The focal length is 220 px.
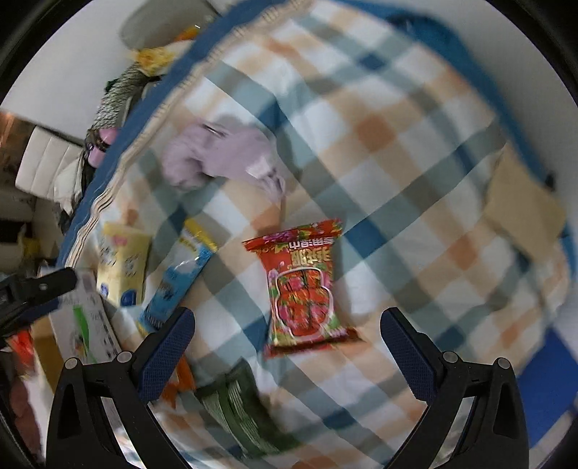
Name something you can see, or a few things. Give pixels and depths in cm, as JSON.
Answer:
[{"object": "yellow pack", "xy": [123, 263], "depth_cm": 19.4}, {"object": "lilac cloth", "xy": [224, 159], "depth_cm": 16.8}, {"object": "red snack bag", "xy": [305, 289], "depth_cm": 17.5}]

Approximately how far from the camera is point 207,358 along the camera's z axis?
0.676 ft

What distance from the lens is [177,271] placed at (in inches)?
7.87

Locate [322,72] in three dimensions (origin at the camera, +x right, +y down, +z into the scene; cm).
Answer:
(3.6, -17.6, 17.4)

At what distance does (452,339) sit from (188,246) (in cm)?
28.0

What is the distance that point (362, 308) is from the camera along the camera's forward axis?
0.184 m

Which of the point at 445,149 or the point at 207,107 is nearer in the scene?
the point at 445,149

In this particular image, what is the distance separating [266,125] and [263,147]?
1.38 inches

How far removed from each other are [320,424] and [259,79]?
367 millimetres

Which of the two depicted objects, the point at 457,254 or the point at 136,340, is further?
the point at 136,340

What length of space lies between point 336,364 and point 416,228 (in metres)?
0.146

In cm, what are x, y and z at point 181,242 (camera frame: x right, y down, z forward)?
(-10.3, -0.3, 20.1)

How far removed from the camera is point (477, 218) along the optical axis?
16.0 cm

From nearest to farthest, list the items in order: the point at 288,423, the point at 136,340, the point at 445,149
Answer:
the point at 445,149, the point at 288,423, the point at 136,340

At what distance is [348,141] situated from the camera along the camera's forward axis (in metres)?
0.179

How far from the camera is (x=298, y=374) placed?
0.619 feet

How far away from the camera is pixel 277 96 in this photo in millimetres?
176

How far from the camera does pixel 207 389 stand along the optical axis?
0.664 ft
